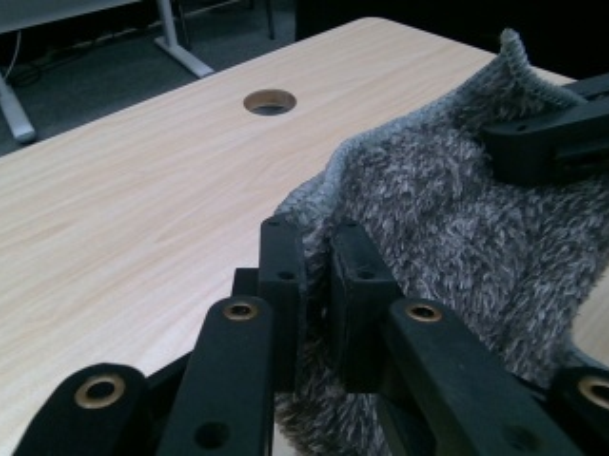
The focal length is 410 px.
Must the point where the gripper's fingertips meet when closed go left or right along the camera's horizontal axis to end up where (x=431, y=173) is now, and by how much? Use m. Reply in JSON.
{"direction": "right", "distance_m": 0.034}

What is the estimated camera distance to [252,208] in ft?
0.941

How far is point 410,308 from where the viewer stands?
72mm

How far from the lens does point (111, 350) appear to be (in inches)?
8.18

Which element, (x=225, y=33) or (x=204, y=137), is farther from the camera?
(x=225, y=33)

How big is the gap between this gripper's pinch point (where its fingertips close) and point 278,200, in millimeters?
182

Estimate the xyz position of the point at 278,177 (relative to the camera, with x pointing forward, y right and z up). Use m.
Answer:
(0.310, -0.020, 0.038)

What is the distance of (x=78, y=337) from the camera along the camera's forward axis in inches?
8.35

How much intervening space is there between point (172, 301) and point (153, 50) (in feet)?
6.868

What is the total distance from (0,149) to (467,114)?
5.477 feet

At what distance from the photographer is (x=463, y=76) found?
0.431 m

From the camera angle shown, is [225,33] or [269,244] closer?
[269,244]

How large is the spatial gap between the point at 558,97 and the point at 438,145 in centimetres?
4.5

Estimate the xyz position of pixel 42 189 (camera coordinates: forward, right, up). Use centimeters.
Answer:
(29.5, -19.7, 2.9)

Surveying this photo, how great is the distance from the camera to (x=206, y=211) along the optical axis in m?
0.282

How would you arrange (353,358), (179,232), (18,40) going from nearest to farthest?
(353,358) < (179,232) < (18,40)

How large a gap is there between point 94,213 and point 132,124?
11.7 cm

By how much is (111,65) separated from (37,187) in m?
1.869

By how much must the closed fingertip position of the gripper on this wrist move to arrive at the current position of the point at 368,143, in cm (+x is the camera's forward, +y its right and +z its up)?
(0.1, 1.6, 3.1)

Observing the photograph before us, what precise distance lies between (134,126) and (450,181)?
1.031 ft

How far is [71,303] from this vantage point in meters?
0.227

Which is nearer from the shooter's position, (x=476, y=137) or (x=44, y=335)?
(x=476, y=137)

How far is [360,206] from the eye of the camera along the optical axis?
106mm

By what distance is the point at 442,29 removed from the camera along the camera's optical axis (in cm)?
122.1

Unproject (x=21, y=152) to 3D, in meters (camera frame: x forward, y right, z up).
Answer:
(0.327, -0.236, 0.063)

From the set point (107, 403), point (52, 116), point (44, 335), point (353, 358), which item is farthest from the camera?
point (52, 116)

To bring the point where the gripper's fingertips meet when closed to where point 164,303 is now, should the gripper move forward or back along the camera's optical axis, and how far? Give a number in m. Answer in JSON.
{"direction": "forward", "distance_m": 0.115}
